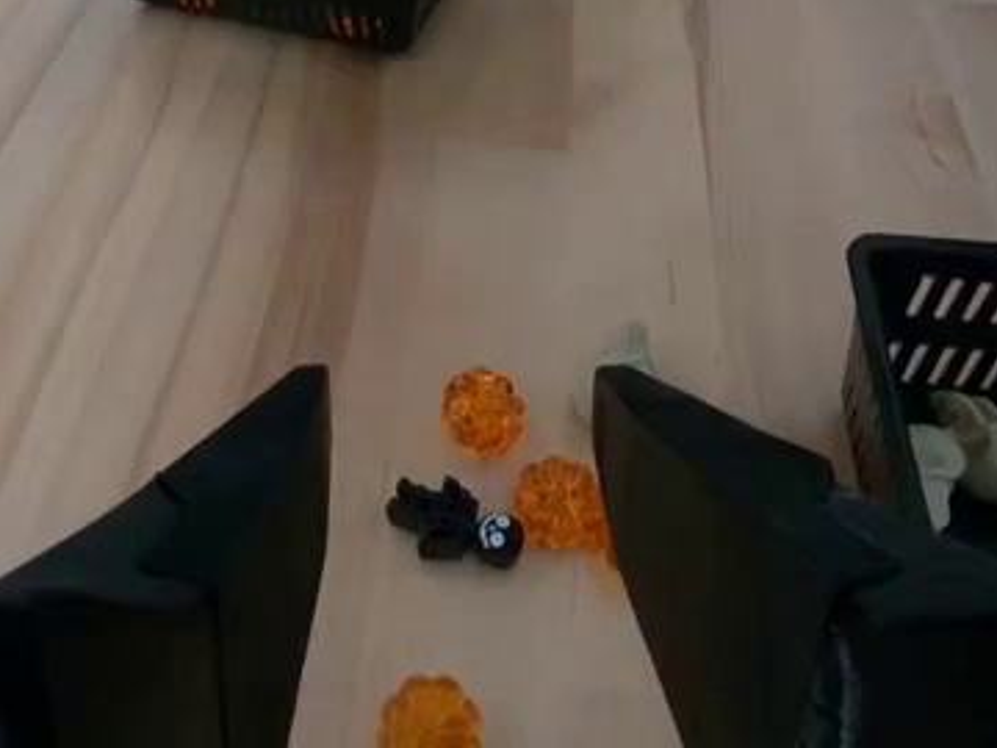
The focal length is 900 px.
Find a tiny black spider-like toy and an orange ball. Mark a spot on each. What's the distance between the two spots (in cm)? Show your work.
Tiny black spider-like toy: pixel (436, 513), depth ≈ 22.5 cm
Orange ball: pixel (486, 405), depth ≈ 24.6 cm
Difference in the image plane ≈ 2.8 cm
Depth difference = 24.6 - 22.5 = 2.1 cm
Total distance = √(difference in the image plane² + depth difference²) = √(2.8² + 2.1²) = 3.5 cm
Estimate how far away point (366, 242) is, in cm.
29.5
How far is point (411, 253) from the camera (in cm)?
29.1
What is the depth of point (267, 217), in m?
0.304
